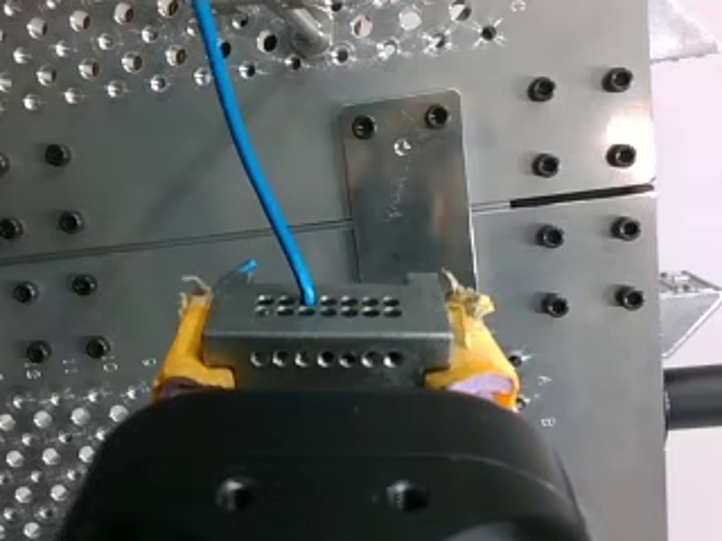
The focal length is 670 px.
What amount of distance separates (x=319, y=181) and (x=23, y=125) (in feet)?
0.451

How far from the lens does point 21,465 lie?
13.30 inches

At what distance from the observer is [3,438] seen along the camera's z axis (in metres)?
0.335

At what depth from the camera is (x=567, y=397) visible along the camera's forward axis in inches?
12.12

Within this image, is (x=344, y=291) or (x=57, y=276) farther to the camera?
(x=57, y=276)

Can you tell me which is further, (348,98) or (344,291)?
(348,98)

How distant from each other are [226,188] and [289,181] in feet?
0.095

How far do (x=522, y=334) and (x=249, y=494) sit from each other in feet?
0.801

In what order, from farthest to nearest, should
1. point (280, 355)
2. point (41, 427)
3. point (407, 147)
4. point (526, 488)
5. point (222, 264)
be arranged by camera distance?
1. point (41, 427)
2. point (222, 264)
3. point (407, 147)
4. point (280, 355)
5. point (526, 488)

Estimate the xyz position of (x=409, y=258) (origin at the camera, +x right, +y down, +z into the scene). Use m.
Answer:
(0.021, -0.005, 0.296)

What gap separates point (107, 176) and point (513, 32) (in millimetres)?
187

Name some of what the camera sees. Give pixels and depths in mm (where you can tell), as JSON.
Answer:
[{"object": "blue cable", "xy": [244, 136]}, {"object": "small metal connector", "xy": [323, 327], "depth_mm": 116}]

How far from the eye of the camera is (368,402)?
3.42 inches

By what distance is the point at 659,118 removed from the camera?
0.990 feet

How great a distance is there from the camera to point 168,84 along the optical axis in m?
0.293

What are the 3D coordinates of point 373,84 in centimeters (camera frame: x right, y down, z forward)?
(0.5, -7.8, 28.6)

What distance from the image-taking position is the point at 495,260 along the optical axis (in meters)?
0.297

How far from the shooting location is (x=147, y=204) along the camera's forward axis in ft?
1.000
